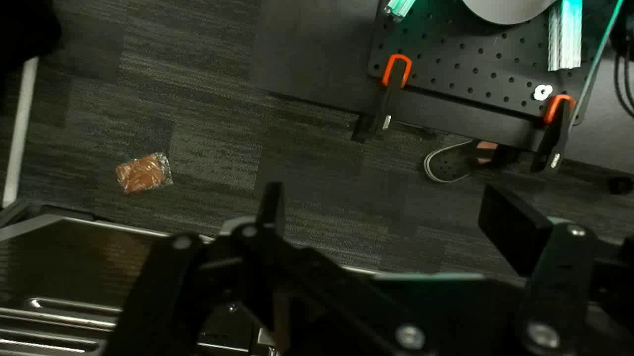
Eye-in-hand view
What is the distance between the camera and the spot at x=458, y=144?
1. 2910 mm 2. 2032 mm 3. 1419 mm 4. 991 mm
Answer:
3
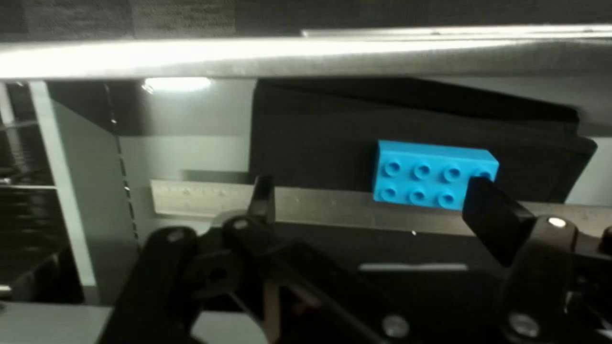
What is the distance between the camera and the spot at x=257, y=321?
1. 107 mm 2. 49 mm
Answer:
1
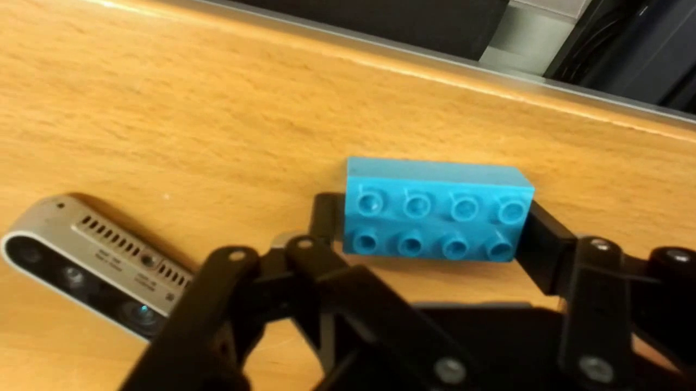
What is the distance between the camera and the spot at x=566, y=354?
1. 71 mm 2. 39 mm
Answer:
1
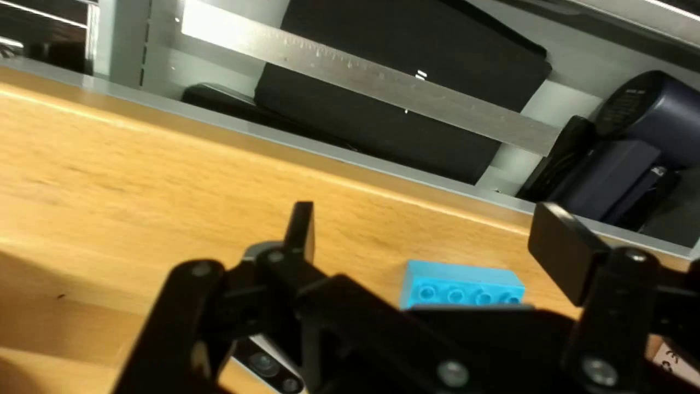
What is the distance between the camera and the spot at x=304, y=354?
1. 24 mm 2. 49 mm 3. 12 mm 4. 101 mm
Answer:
4
